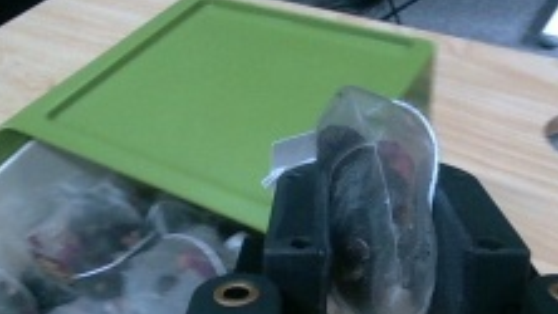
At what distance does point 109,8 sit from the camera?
1.924ft

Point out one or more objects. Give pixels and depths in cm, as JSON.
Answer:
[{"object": "tea bag", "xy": [378, 217], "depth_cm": 9.2}]

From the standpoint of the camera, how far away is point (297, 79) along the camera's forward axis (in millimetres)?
232

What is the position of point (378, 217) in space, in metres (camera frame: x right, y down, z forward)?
(0.017, 0.010, 0.092)

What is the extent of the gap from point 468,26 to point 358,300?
163.5 centimetres

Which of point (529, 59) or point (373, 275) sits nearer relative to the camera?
point (373, 275)

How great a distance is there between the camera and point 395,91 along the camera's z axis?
0.687ft

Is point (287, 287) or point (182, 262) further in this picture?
point (182, 262)

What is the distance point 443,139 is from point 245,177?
22.3cm

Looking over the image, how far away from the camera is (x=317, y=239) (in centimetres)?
7.8

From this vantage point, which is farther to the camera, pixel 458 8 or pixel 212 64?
pixel 458 8

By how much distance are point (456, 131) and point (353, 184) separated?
0.989 feet

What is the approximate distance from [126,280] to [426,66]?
14.4 centimetres

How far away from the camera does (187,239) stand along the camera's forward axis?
0.618 feet

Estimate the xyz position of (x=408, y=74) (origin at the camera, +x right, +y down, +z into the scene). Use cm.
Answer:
(5.2, -3.3, 21.9)

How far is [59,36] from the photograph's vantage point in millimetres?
557

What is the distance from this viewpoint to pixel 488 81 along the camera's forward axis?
413 millimetres

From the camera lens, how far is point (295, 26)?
0.27 metres
